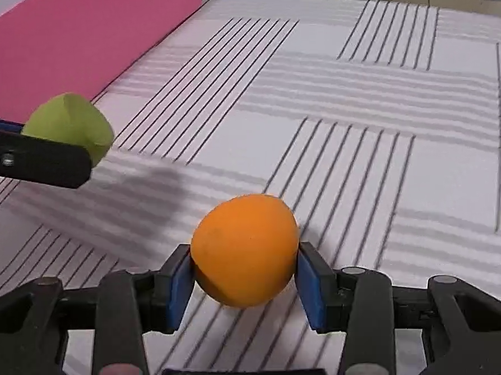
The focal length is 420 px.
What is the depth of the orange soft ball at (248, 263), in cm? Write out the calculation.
True size ≈ 3.7 cm
Edges: (234, 198), (258, 304)
Apparent size = √((258 - 234)² + (304 - 198)²) = 109 px
Distance = focal length × true size / apparent size = 420 × 3.7 / 109 = 14.3 cm
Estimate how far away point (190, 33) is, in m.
0.405
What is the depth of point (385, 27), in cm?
34.2
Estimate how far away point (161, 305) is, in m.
0.098
